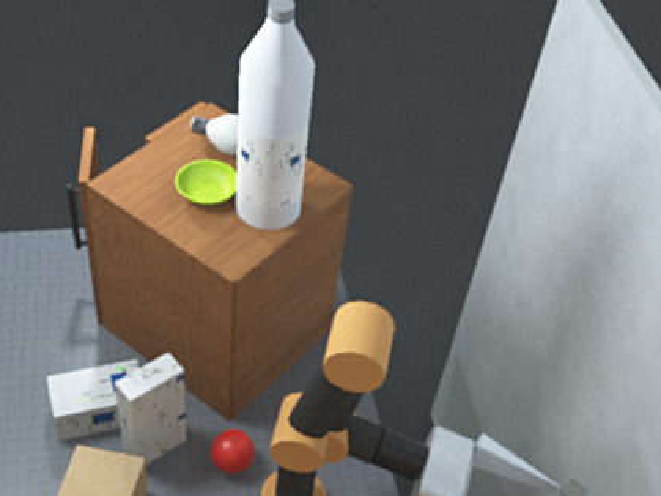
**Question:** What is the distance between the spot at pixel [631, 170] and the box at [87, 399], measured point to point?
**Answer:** The spot at pixel [631, 170] and the box at [87, 399] are 2.7ft apart.

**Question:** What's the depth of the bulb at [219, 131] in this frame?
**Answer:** The bulb at [219, 131] is at a depth of 4.4ft.

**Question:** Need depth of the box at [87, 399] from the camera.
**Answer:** The estimated depth of the box at [87, 399] from the camera is 4.4ft.

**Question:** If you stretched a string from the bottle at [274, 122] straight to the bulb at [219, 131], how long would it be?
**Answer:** The distance from the bottle at [274, 122] to the bulb at [219, 131] is 0.7ft.

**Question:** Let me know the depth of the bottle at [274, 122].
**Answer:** The z-distance from the camera to the bottle at [274, 122] is 3.7ft.

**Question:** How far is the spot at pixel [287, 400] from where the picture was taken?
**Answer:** From the lens, the spot at pixel [287, 400] is about 3.9ft away.

